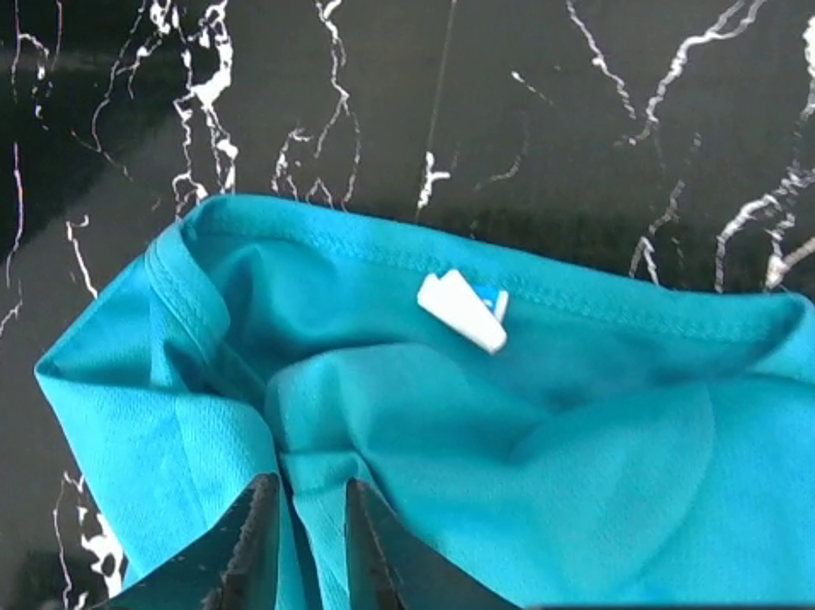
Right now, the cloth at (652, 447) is 8.5 centimeters from the gripper tips.
